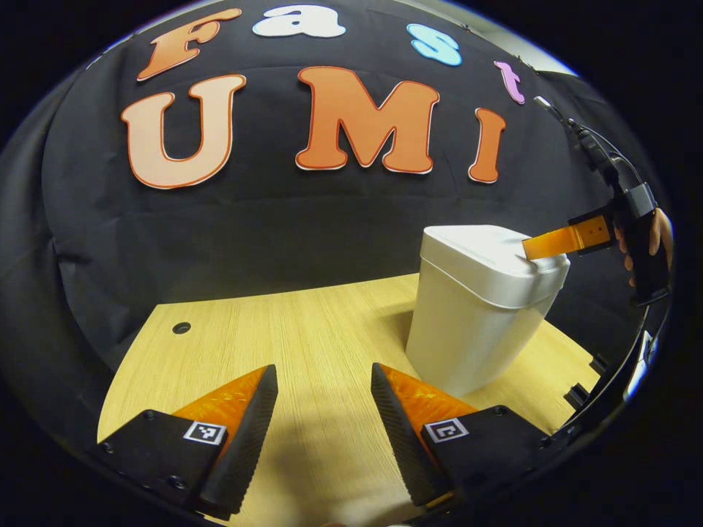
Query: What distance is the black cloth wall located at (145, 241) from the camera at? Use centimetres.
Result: 39.0 centimetres
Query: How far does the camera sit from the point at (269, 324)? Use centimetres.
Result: 53.1 centimetres
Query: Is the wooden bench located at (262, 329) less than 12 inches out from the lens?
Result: No
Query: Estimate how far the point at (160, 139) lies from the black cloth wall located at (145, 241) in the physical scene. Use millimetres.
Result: 275 millimetres
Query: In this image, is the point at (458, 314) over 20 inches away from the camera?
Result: No
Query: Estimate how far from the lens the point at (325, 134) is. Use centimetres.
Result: 42.8 centimetres
